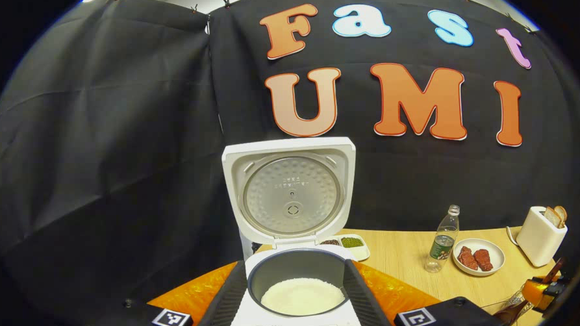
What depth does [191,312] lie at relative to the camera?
67mm

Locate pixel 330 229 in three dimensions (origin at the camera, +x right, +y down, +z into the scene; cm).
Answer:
(9.1, 16.5, 42.8)

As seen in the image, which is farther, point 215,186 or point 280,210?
point 215,186

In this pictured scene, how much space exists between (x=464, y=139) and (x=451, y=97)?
6.70 inches

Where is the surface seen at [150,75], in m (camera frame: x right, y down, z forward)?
(-0.546, -0.413, 0.616)

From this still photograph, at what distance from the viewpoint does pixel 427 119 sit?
576 millimetres

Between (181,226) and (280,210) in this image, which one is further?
(181,226)

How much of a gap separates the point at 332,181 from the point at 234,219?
0.882 m

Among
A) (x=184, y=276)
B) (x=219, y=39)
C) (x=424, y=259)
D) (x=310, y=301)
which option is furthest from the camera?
(x=219, y=39)

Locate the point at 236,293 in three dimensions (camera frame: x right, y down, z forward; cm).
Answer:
(-3.6, 9.6, 10.8)

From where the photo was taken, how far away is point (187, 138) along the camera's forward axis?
816 millimetres

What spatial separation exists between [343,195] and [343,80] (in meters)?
0.537

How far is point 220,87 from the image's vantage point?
3.192 ft

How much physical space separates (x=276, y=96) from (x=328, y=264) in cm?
77.4

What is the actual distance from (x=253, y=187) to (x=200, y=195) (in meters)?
0.605

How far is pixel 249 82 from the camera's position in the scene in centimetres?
94.0

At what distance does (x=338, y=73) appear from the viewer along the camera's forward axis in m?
0.710

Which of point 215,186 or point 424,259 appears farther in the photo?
point 215,186

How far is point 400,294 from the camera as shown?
0.080m

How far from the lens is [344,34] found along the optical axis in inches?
25.84

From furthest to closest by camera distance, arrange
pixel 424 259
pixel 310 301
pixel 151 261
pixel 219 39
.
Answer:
pixel 219 39 > pixel 151 261 > pixel 424 259 > pixel 310 301

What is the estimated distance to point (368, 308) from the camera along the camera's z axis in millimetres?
77

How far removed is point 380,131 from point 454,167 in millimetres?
305
